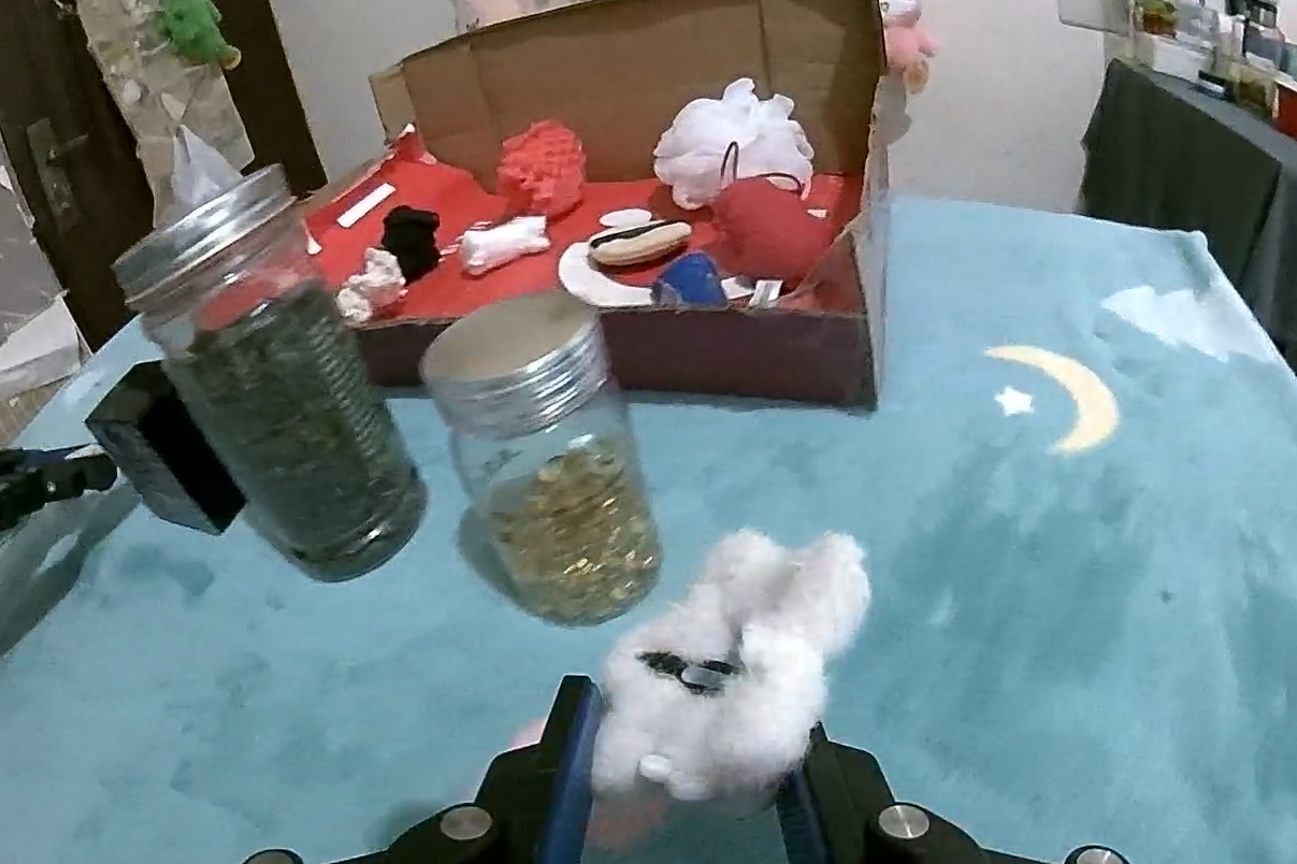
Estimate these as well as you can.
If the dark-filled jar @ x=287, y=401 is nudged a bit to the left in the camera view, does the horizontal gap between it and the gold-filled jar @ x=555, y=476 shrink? no
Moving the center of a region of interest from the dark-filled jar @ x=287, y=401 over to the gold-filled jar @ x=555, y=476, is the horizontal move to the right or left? right
